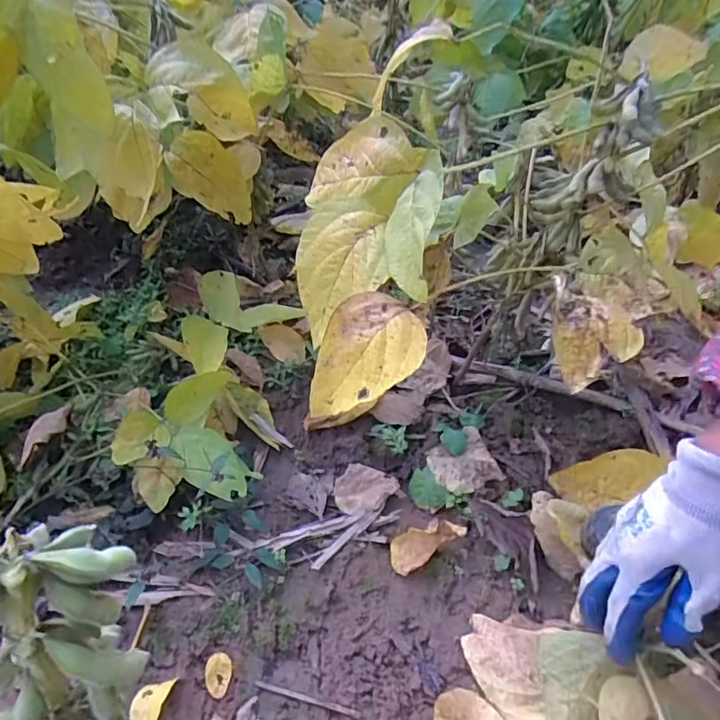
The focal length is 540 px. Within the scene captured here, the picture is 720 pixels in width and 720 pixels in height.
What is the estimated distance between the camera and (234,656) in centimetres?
51.4

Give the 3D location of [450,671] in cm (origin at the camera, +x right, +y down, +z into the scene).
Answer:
(8.2, 28.2, 49.2)

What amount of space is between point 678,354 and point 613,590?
0.598m

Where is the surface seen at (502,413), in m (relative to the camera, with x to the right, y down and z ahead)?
(0.191, 0.072, 0.730)

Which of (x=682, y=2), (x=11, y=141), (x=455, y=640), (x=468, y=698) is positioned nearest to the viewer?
(x=468, y=698)

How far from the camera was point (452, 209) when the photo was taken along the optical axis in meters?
0.553

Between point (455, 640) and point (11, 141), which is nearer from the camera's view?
point (455, 640)

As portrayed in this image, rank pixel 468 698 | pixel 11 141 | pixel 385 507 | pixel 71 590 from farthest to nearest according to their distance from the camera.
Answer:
pixel 11 141, pixel 385 507, pixel 468 698, pixel 71 590

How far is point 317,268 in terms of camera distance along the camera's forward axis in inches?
18.98

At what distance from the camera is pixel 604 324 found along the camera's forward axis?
0.427m

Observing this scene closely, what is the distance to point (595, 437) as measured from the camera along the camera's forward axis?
71.6 centimetres

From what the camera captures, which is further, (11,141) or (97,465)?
(11,141)

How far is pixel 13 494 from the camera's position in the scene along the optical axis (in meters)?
0.615

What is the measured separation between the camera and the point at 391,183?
0.474 metres

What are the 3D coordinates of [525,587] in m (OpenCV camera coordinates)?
(0.167, 0.229, 0.549)

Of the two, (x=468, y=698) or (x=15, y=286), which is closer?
(x=468, y=698)

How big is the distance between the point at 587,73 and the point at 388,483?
2.199 feet

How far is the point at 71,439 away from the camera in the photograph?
2.102 feet

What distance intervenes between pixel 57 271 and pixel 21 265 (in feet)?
1.970

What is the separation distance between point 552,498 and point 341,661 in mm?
282

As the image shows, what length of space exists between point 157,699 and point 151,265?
0.710m

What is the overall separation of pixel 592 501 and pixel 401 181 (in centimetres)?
41.6

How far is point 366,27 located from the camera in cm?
117.6
